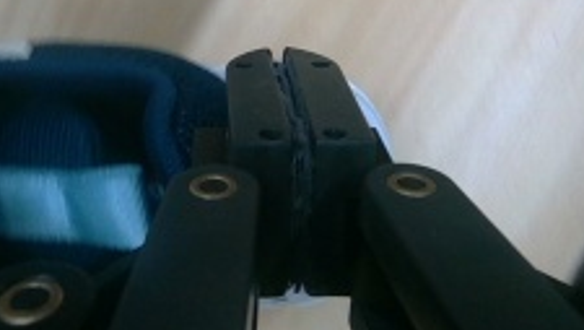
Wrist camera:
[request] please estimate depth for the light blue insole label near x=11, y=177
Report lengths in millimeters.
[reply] around 141 mm
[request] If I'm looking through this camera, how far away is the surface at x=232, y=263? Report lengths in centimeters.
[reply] around 6.6 cm
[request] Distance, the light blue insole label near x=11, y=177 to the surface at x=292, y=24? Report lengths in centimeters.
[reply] around 11.9 cm
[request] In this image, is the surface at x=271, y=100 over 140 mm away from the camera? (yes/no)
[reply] no
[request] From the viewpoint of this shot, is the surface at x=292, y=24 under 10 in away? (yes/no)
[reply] yes
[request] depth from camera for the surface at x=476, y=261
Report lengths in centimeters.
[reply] around 6.7 cm
